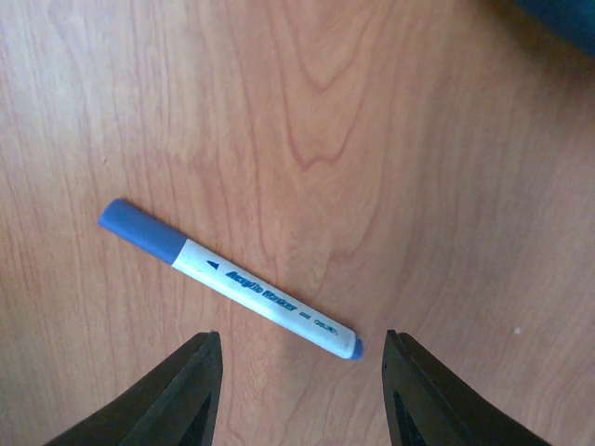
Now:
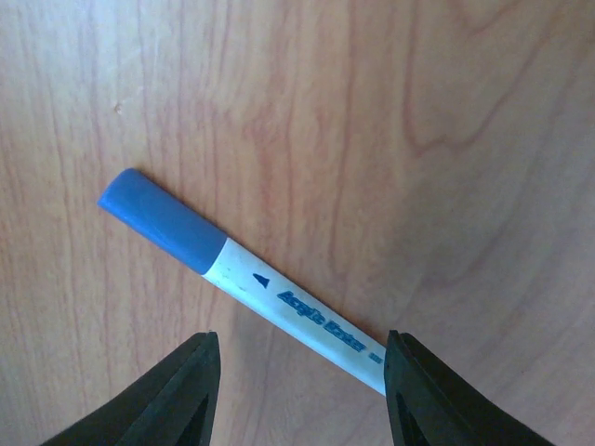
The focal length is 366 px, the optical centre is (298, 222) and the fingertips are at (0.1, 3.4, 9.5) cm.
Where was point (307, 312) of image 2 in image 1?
[249, 285]
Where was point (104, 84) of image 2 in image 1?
[96, 147]
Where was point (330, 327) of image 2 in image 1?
[267, 294]
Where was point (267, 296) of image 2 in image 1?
[218, 275]
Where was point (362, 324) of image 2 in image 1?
[295, 294]
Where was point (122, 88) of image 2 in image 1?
[107, 149]
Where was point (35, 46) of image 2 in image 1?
[51, 130]
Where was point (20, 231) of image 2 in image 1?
[44, 252]
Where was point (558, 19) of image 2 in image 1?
[371, 76]
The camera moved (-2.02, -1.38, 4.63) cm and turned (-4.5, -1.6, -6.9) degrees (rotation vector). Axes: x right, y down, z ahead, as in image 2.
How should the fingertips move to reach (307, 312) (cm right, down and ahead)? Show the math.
Match in image 1: (249, 285)
Lens distortion: small
With the camera's turn undone = (249, 285) rotated by (4.5, 1.6, 6.9) degrees = (254, 250)
Parallax in y = 250 - 312 = -62 px
Pixels from centre = 250 - 222 = 28 px
Depth = (focal length * move down - pixels from centre * move ahead) / parallax = (366 * (-1.38) - 28 * 4.63) / (-62) = (-505.08 - 129.64) / (-62) = -634.72 / (-62) = 10.2 cm
Right of the camera = (x - centre x) * depth / focal length = (307 - 298) * 10.2 / 366 = 0.3 cm
Down from the camera = (y - centre y) * depth / focal length = (312 - 222) * 10.2 / 366 = 2.5 cm
From the fingertips = (right, down, depth) - fingertips = (0.3, 2.5, 10.2) - (0.1, 3.4, 9.5) = (0.2, -0.9, 0.7) cm
Between the fingers? maybe
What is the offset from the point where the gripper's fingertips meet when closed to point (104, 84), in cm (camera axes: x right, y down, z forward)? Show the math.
Match in image 1: (96, 147)
Lens distortion: small
With the camera's turn undone = (96, 147) rotated by (4.5, 1.6, 6.9) degrees = (117, 94)
Parallax in x = 117 - 104 = 13 px
Pixels from centre = 117 - 298 = -181 px
Depth = (focal length * move right - pixels from centre * move ahead) / parallax = (366 * (-2.02) - (-181) * 4.63) / 13 = (-739.32 - (-838.03)) / 13 = 98.71 / 13 = 7.6 cm
Right of the camera = (x - centre x) * depth / focal length = (104 - 298) * 7.6 / 366 = -4.0 cm
Down from the camera = (y - centre y) * depth / focal length = (84 - 222) * 7.6 / 366 = -2.9 cm
From the fingertips = (right, down, depth) - fingertips = (-4.0, -2.9, 7.6) - (0.1, 3.4, 9.5) = (-4.1, -6.3, -1.9) cm
Between the fingers? no
